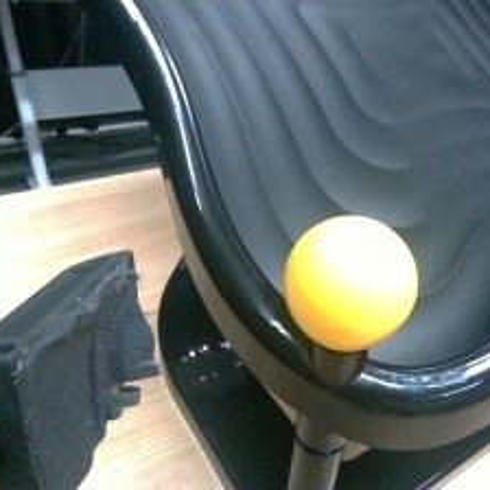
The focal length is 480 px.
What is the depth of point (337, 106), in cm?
20.7
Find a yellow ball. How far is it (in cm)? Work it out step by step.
Location: (348, 276)
Opposite edges: (303, 329), (397, 235)
Span in the image = sqrt((397 - 303)**2 + (329 - 235)**2) = 133 px
Actual span ~ 3.1 cm
Depth = focal length * actual span / span in the image = 480 * 3.1 / 133 = 11.2 cm
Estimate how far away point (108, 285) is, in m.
0.09
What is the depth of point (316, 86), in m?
0.21
